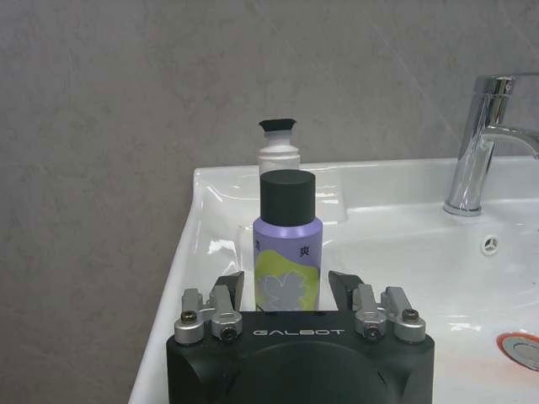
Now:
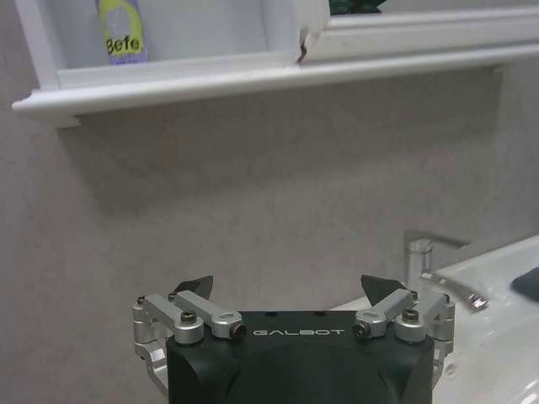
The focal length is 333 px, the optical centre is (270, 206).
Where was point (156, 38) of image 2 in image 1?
out of view
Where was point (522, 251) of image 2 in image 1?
out of view
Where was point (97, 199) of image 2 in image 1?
out of view
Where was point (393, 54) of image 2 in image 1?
out of view
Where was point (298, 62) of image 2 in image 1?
out of view
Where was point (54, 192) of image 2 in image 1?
out of view
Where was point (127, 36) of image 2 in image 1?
out of view
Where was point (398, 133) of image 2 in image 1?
out of view
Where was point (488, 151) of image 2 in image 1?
out of view
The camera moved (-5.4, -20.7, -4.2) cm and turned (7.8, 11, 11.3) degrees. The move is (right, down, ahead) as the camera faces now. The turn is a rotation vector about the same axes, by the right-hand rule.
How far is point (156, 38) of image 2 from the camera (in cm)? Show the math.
Match in image 1: out of view, so can't triangulate
Depth: about 45.2 cm
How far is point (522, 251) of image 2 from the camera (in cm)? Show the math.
Match in image 1: out of view, so can't triangulate
Depth: about 73.3 cm
